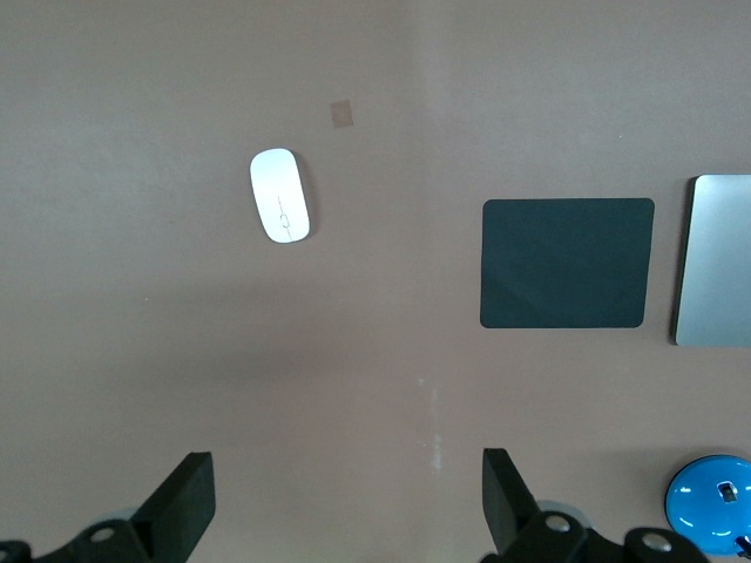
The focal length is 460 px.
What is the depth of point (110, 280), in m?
0.594
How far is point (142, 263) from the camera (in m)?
0.587
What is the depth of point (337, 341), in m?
0.596
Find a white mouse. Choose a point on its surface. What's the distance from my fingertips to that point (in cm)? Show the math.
Where the fingertips would meet: pixel (350, 458), depth ~ 16.4 cm
White mouse: pixel (275, 175), depth ~ 55.2 cm
Forward = object depth - fingertip depth = 55.2 - 16.4 = 38.8 cm
Right of the fingertips ~ -11.6 cm
Down from the fingertips ~ -19.8 cm
Distance = sqrt(forward**2 + right**2 + down**2) = sqrt(38.8**2 + (-11.6)**2 + (-19.8)**2) = 45.1 cm
